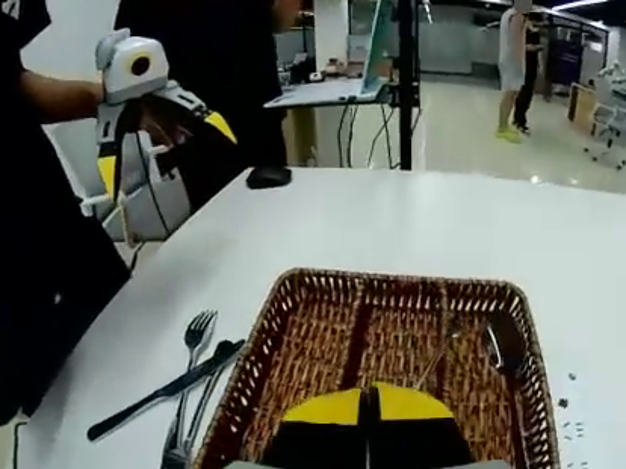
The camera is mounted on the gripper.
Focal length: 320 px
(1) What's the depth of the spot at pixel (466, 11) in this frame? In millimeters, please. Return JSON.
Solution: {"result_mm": 4707}
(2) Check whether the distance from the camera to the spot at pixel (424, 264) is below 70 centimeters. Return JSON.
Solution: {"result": true}
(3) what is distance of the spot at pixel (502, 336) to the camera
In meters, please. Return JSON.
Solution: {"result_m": 0.248}
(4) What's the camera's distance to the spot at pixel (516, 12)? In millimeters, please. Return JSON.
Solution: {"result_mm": 2291}
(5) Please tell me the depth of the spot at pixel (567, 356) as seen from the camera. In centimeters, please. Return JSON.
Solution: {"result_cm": 23.6}
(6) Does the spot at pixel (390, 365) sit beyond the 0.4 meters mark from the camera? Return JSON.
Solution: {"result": false}
